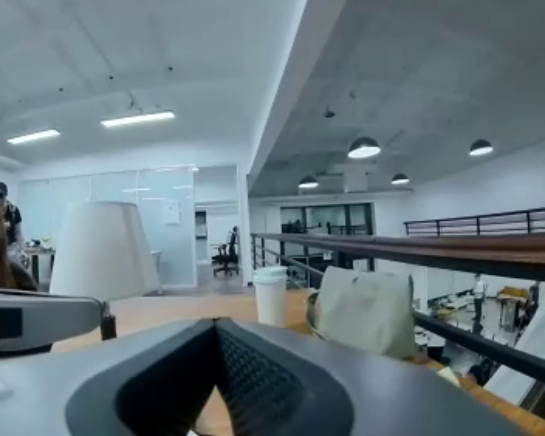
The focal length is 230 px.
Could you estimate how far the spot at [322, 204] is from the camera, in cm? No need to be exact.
I'd estimate 616 centimetres.
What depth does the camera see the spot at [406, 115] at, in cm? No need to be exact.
I'd estimate 470 centimetres.
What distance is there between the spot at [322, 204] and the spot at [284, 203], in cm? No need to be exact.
Around 103 centimetres, point to point.
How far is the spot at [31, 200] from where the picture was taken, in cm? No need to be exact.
Approximately 336 centimetres.
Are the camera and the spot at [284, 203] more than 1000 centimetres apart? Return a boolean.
False
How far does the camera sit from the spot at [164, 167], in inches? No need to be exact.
Maybe 158 inches.
